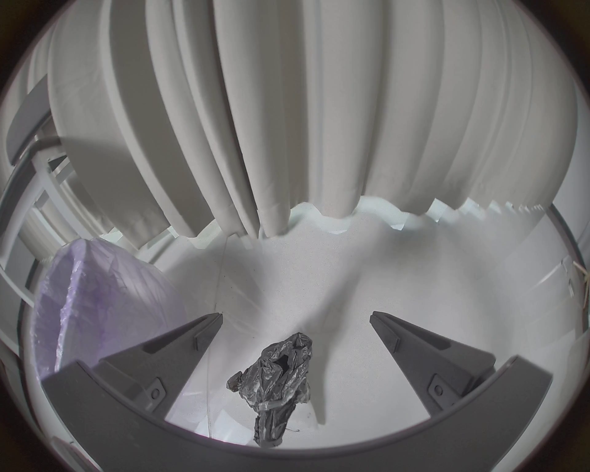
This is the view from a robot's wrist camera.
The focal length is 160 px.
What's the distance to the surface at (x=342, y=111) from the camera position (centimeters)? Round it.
Looks like 22 cm.
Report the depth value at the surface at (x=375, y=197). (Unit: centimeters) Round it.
44 cm from the camera.
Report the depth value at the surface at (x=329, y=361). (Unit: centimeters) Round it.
It's 22 cm away.
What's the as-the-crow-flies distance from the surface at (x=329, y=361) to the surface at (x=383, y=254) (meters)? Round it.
The distance is about 0.26 m.
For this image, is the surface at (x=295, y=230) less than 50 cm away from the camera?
Yes.
